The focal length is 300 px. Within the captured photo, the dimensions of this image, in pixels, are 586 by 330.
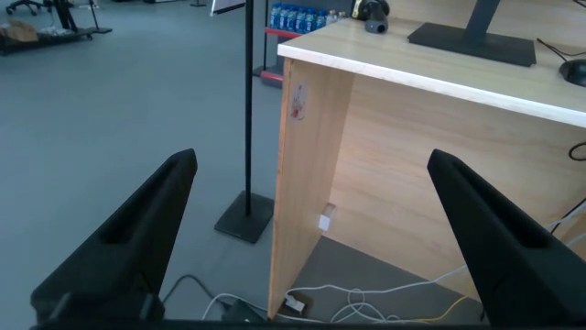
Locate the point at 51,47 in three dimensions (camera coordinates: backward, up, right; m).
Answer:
(-3.309, 1.380, -2.625)

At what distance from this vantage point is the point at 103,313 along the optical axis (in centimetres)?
6.3

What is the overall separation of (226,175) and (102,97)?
1.492m

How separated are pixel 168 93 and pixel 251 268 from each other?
1.826 m

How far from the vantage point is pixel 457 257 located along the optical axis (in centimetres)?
105.9

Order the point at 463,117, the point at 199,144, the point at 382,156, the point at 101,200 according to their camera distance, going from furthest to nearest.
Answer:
the point at 199,144 > the point at 101,200 > the point at 382,156 > the point at 463,117

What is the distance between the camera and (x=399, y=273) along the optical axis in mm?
1158

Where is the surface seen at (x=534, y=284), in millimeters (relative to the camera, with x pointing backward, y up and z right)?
(-74, -28, 60)

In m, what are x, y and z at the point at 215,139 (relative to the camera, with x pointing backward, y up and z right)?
(-2.037, 0.218, -0.505)

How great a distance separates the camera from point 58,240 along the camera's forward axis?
1.391 metres

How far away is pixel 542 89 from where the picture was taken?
0.435 metres

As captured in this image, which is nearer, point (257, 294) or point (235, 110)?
point (257, 294)

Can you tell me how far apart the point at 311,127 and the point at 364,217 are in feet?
1.824

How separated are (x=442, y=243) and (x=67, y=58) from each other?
12.211 ft

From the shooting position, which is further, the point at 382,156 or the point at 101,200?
the point at 101,200

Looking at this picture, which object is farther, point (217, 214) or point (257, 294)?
point (217, 214)

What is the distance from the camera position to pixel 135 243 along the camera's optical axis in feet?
0.263

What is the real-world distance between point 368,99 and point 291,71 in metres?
0.441

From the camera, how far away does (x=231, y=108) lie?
7.618 ft

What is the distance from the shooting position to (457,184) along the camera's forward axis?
11.1 centimetres

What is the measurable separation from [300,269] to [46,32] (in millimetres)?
4247

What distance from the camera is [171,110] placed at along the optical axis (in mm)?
2310

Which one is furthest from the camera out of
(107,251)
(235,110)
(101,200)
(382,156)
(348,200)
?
(235,110)
